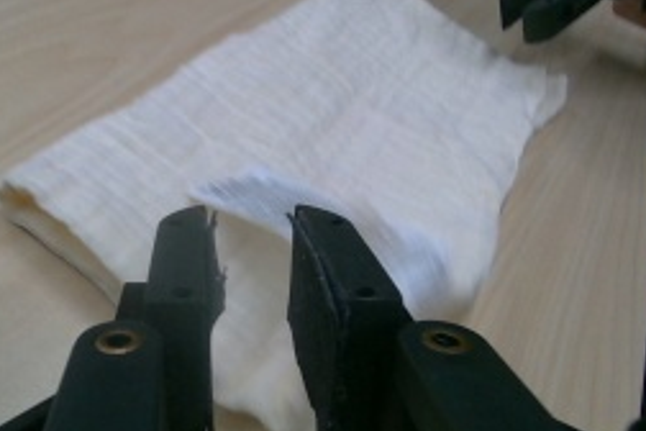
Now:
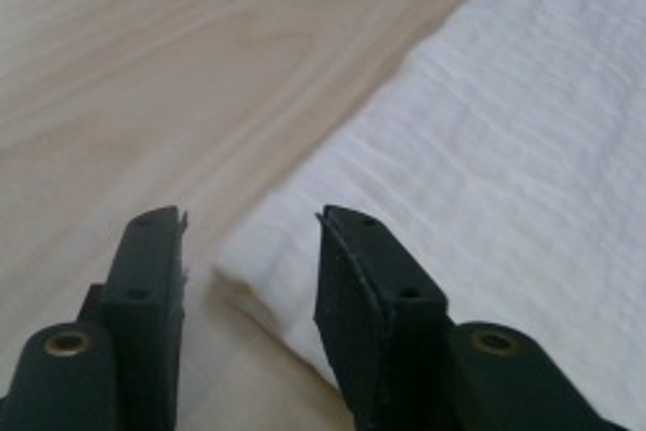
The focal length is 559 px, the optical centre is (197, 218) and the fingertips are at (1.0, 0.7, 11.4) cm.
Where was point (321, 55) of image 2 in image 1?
[116, 70]
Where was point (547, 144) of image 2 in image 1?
[270, 120]
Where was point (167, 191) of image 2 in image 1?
out of view
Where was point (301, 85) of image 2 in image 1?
[96, 91]
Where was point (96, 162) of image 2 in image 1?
out of view
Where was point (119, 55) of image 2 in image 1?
out of view
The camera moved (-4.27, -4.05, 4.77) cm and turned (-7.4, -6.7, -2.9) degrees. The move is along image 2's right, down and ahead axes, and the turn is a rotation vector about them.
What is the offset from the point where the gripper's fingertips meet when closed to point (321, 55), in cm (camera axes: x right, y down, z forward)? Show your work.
In image 1: (116, 70)
Lens distortion: small
With the camera's turn undone = (116, 70) rotated by (7.4, 6.7, 2.9) degrees = (190, -11)
Shift in x = 190 − 321 = -131 px
Pixels from centre = 190 − 197 = -7 px
Depth = (focal length × move right − pixels from centre × move ahead) / shift = (559 × (-4.27) − (-7) × 4.77) / (-131) = (-2386.93 − (-33.39)) / (-131) = -2353.54 / (-131) = 18.0 cm
Right of the camera = (x − centre x) × depth / focal length = (321 − 197) × 18.0 / 559 = 4.0 cm
Down from the camera = (y − centre y) × depth / focal length = (55 − 218) × 18.0 / 559 = -5.2 cm
Offset = (right, down, depth) − fingertips = (4.0, -5.2, 18.0) − (1.0, 0.7, 11.4) = (3.0, -5.9, 6.6) cm
Is that point where the fingertips would close? no
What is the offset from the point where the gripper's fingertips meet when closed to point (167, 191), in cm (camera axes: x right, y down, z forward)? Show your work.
In image 1: out of view, so can't triangulate
Depth ≈ 14.8 cm
Right of the camera = (x − centre x) × depth / focal length = (167 − 197) × 14.8 / 559 = -0.8 cm
Down from the camera = (y − centre y) × depth / focal length = (191 − 218) × 14.8 / 559 = -0.7 cm
Offset = (right, down, depth) − fingertips = (-0.8, -0.7, 14.8) − (1.0, 0.7, 11.4) = (-1.8, -1.4, 3.4) cm
Is that point where the fingertips would close? no
